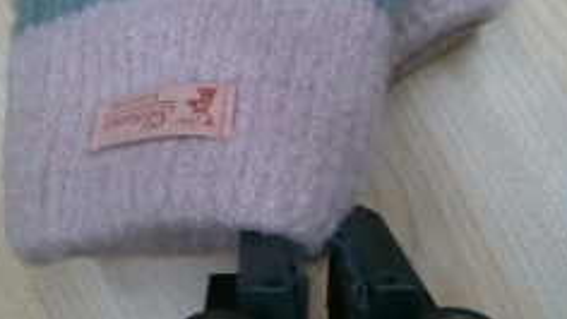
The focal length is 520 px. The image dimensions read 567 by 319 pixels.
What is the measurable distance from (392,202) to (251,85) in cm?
4.8

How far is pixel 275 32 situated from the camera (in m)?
0.106

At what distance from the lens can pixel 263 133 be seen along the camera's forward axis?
0.103 metres

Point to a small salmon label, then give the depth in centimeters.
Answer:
[164, 116], 10.3 centimeters

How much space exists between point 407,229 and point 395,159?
17 millimetres

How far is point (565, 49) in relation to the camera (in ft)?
0.439

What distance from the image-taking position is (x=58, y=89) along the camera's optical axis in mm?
110

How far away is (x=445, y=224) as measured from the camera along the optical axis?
0.127 m

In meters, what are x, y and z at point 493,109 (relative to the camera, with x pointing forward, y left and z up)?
(0.132, -0.052, 0.012)

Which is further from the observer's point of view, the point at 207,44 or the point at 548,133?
the point at 548,133

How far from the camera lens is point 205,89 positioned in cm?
10.4

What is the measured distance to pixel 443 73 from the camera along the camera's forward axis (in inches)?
5.28

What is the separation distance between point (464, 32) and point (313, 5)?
0.146ft

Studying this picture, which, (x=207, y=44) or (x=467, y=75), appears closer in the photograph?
(x=207, y=44)

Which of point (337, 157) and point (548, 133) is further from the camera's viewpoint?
point (548, 133)

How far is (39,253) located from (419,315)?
77mm

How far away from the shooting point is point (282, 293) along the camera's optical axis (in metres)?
0.071

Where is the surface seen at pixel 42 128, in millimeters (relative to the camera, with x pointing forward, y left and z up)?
(109, 51, 7)
